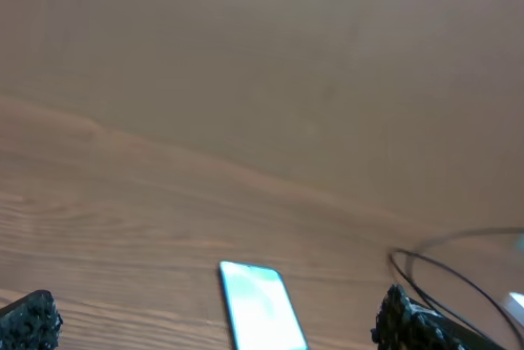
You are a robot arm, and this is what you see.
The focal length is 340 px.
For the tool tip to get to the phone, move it 2in to the right, 8in down and 6in forward.
